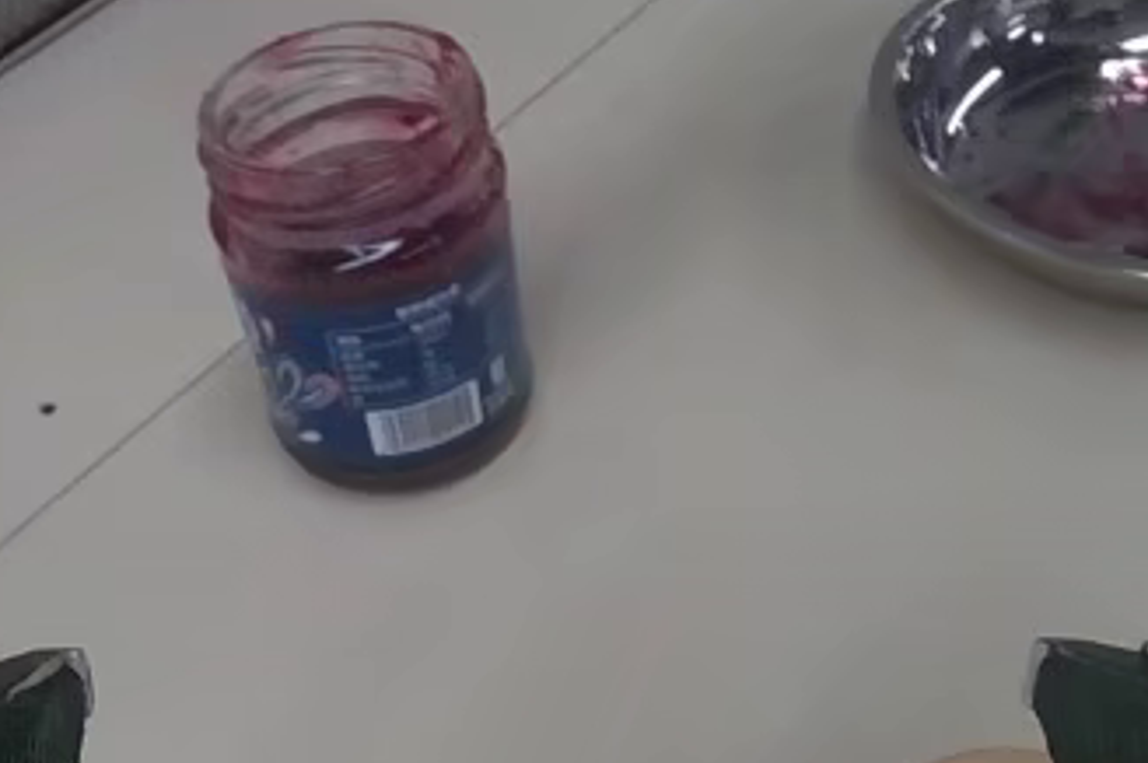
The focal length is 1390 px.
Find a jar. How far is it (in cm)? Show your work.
Position in the image: (362, 246)
Edges: (329, 25), (406, 491)
Apparent span = √((406 − 329)² + (491 − 25)²) = 472 px
Physical span ≈ 9.2 cm
Depth = focal length × physical span ÷ apparent span = 1390 × 9.2 ÷ 472 = 27.1 cm
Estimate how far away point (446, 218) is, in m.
0.249
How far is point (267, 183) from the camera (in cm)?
24.3
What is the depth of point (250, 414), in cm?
31.9
